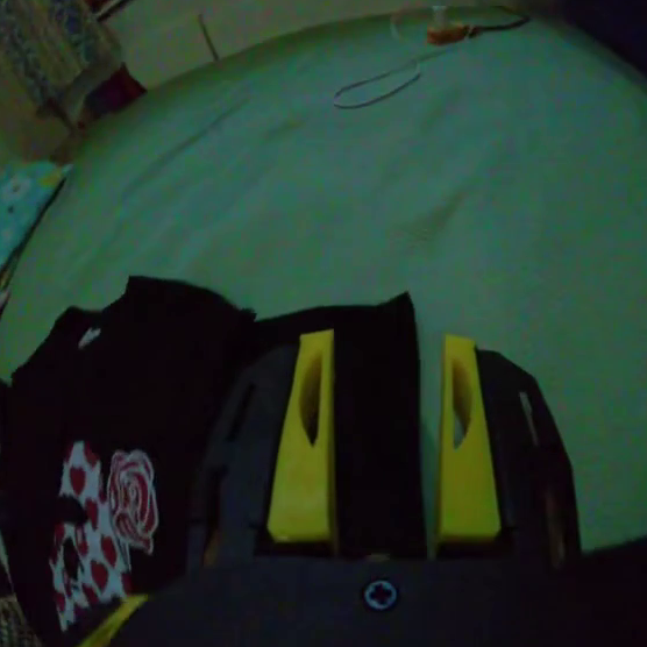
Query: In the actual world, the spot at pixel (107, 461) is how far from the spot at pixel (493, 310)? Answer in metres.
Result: approx 0.516 metres
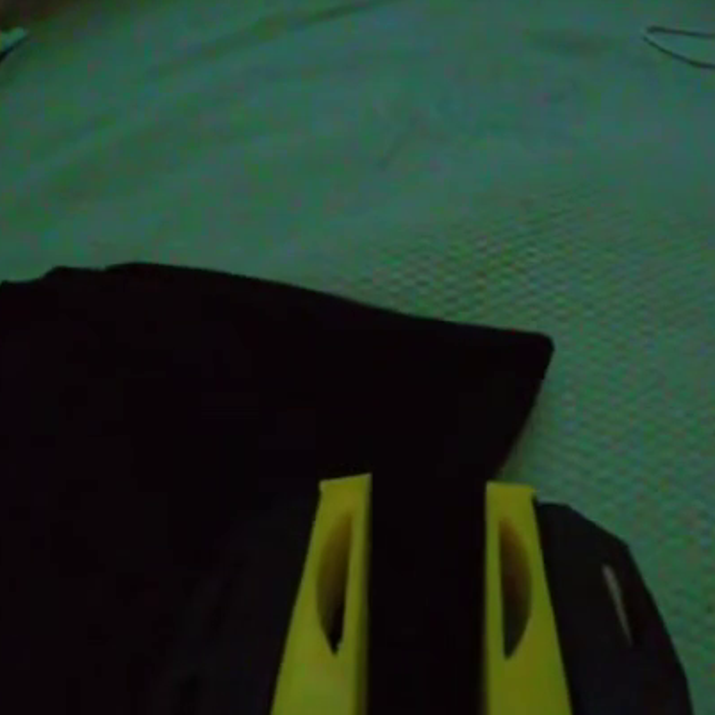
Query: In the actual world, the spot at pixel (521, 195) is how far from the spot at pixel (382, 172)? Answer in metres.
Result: approx 0.099 metres
